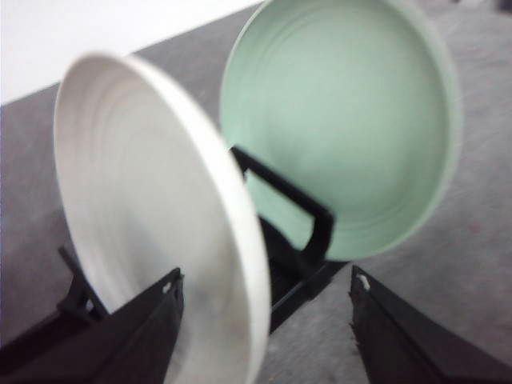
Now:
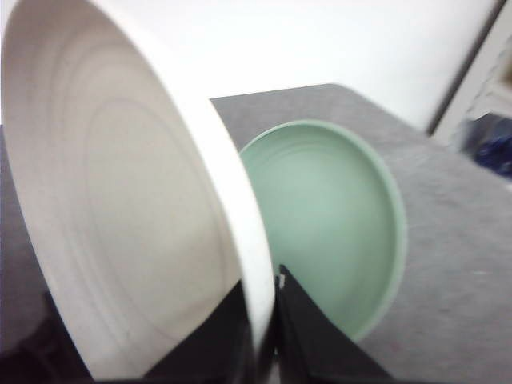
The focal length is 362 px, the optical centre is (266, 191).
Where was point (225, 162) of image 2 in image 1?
moved
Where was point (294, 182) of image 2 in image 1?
[303, 68]
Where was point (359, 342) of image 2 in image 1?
[422, 233]
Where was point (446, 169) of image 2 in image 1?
[484, 29]
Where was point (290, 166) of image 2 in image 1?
[294, 51]
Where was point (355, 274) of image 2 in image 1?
[400, 151]
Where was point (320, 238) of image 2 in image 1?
[349, 124]
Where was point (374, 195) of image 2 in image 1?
[403, 47]
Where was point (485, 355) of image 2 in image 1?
out of view
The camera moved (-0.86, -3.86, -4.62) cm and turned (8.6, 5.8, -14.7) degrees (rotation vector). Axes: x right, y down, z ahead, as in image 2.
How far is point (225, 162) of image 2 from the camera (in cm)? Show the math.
Match in image 1: it moved, so can't triangulate
Estimated depth: about 8.9 cm
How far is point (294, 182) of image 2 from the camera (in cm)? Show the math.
Match in image 1: (303, 68)
Lens distortion: small
Corrected for the turn = (303, 68) rotated by (-8.6, -5.8, 14.7) degrees = (288, 134)
Disparity in y = 134 - 182 = -48 px
Pixels from centre = 134 - 191 = -57 px
Depth = (focal length * move down - pixels from centre * move ahead) / disparity = (362 * (-3.86) - (-57) * (-4.62)) / (-48) = (-1397.32 - 263.34) / (-48) = -1660.66 / (-48) = 34.6 cm
